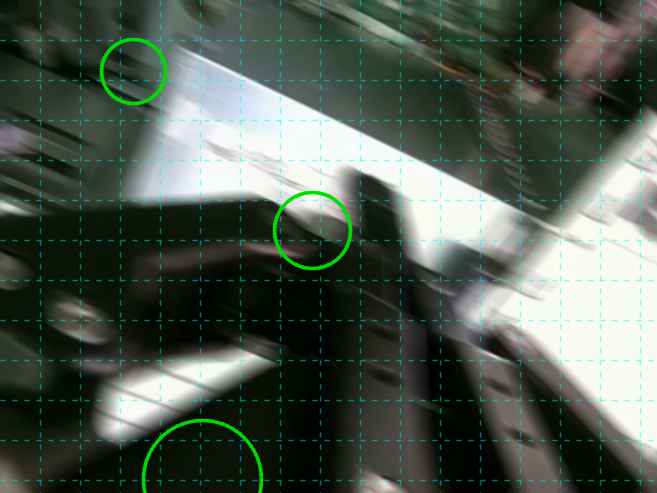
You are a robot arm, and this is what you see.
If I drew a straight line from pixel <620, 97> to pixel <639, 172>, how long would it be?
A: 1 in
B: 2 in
A
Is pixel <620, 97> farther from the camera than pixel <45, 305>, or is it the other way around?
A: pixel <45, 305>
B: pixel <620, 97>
B
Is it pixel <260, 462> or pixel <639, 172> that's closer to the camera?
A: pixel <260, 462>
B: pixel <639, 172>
A
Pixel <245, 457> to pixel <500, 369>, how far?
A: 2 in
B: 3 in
A
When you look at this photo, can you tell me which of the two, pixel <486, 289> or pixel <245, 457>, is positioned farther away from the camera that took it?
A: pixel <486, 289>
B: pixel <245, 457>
A
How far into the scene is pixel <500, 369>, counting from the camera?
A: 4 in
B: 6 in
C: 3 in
A
